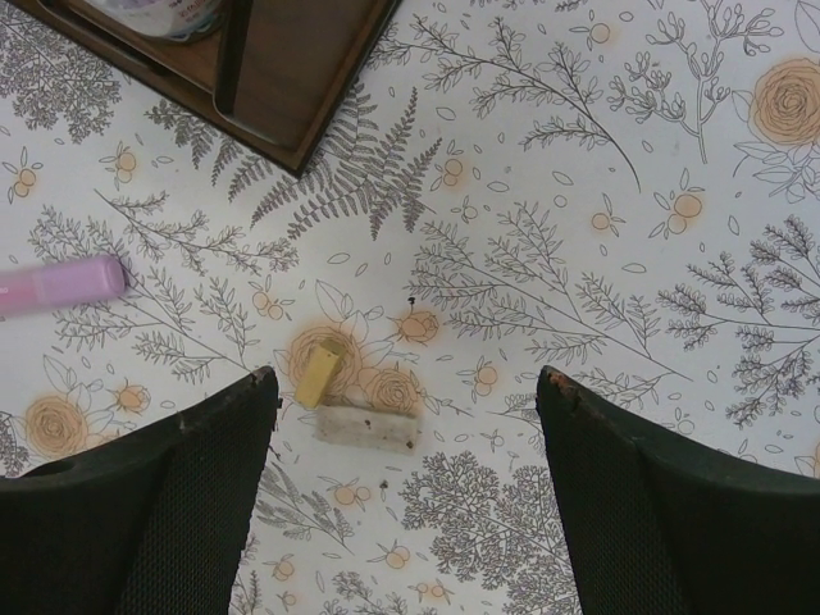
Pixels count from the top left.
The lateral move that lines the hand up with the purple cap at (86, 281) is 171 millimeters to the left.
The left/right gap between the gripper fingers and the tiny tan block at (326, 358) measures 41 millimeters to the left.
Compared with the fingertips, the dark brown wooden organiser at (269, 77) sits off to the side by 51 millimeters to the left.
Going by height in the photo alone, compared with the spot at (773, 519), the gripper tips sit higher.
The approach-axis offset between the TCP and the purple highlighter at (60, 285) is 101 millimeters.
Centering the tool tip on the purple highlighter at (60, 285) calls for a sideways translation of 187 millimeters to the left.
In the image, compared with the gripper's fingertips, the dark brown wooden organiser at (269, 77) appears higher.
